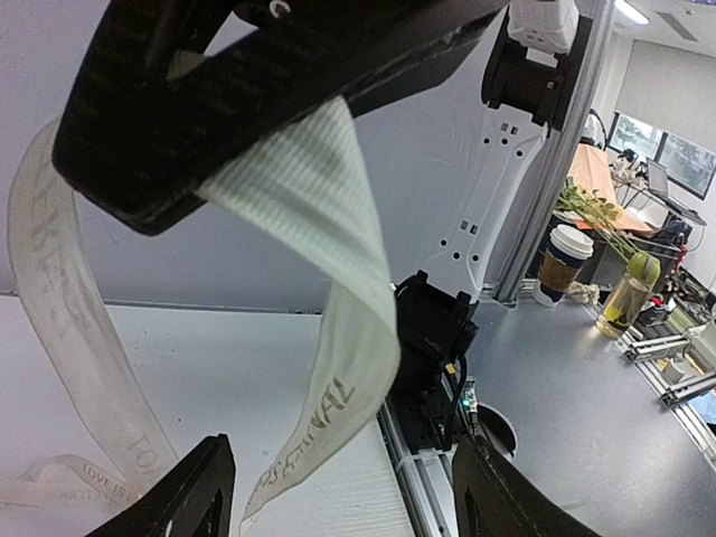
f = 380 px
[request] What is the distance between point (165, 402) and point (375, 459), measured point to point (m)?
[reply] 0.24 meters
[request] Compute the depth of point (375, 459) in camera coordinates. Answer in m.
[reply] 0.37 meters
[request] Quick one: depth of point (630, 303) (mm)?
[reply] 573 millimeters
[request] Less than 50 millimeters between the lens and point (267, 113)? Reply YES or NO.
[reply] YES
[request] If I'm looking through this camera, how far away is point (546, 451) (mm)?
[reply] 386 millimeters
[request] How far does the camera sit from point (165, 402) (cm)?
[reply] 37 centimeters
